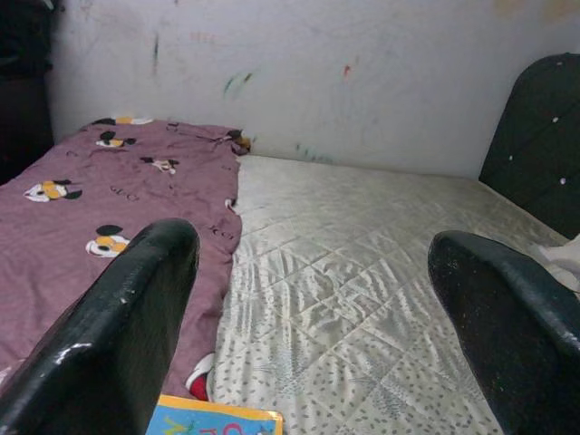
Query: In this photo, does the spot at (x=157, y=249) lie less than 10 centimeters from the point the shot was taken from? Reply YES or NO.
Result: YES
Query: When you look at this picture and think about how far things are from the camera, which would you say is nearer, the spot at (x=430, y=229) or the spot at (x=185, y=146)?
Result: spot at (x=430, y=229)
Query: Say whether the spot at (x=214, y=228) sits closer to the lens than the spot at (x=239, y=188) does. Reply YES or NO.
Result: YES
Query: Estimate the camera's range to the spot at (x=307, y=147). Give it in cm. Round it. Just the number.
Result: 153
